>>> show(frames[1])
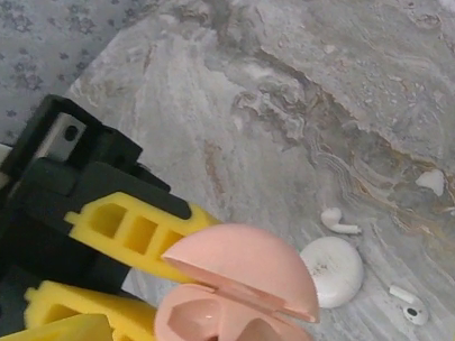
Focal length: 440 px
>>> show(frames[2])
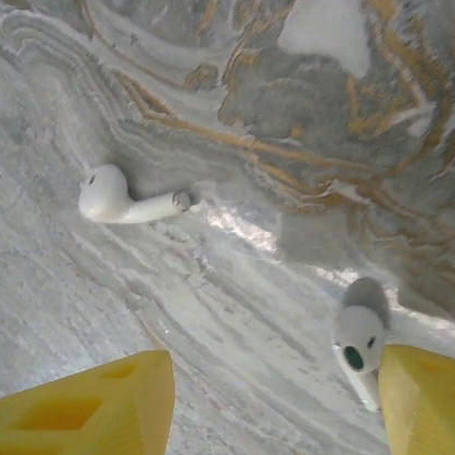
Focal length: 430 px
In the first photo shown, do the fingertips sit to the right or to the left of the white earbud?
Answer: left
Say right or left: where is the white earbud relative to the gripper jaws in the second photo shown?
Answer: left
